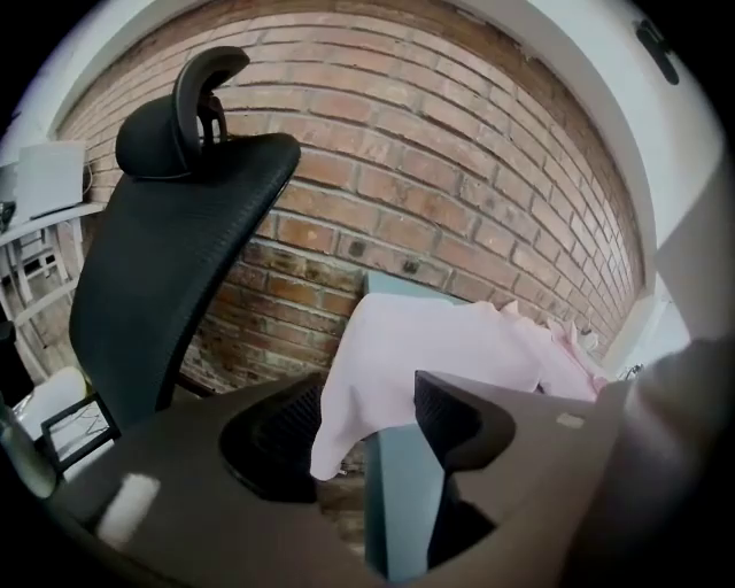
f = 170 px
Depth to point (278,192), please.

10.7 cm.

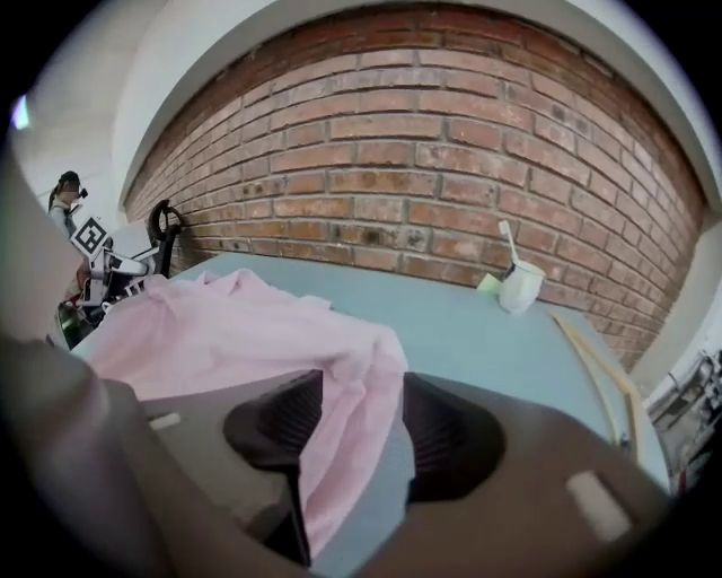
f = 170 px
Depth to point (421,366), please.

18.8 cm.

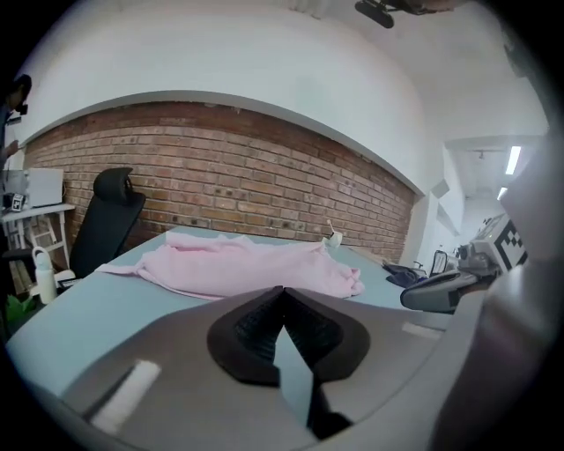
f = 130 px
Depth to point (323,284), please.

26.9 cm.

